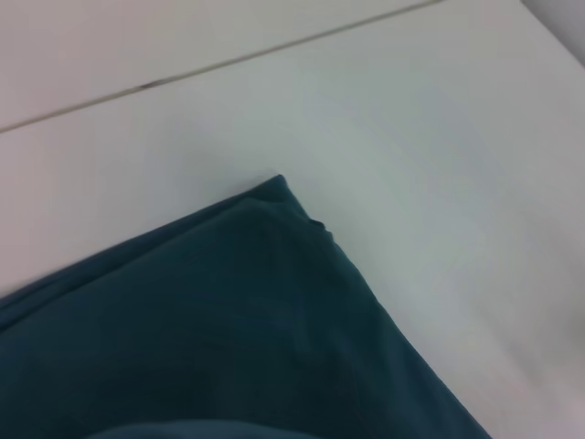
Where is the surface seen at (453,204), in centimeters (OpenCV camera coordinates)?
(12.7, -1.4, 42.4)

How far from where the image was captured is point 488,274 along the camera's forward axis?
0.401 m

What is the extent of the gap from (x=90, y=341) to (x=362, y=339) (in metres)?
0.153

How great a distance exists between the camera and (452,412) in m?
0.329

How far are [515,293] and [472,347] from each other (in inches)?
2.57

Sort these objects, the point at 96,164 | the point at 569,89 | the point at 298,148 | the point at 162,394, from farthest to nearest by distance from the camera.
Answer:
the point at 569,89 > the point at 298,148 > the point at 96,164 > the point at 162,394

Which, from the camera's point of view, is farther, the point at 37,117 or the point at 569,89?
the point at 569,89

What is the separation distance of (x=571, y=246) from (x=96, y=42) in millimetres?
388

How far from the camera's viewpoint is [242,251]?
331 mm

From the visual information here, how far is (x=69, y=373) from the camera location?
10.39 inches

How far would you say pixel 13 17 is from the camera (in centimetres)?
35.4

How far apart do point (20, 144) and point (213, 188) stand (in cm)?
11.0

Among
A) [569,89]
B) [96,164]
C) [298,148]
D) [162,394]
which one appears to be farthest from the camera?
[569,89]

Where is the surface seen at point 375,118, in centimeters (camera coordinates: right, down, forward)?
(7.0, -8.3, 43.8)

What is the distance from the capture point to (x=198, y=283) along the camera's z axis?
0.311 m

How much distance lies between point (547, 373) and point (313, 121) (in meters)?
0.236

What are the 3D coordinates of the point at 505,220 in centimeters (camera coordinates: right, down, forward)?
(17.0, -0.2, 43.6)

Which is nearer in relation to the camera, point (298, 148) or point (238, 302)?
point (238, 302)

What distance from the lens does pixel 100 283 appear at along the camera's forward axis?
0.952 ft

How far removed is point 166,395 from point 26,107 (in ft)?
0.606

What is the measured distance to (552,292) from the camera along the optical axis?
416 millimetres

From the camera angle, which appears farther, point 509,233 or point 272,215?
point 509,233

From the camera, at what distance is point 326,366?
1.036 feet
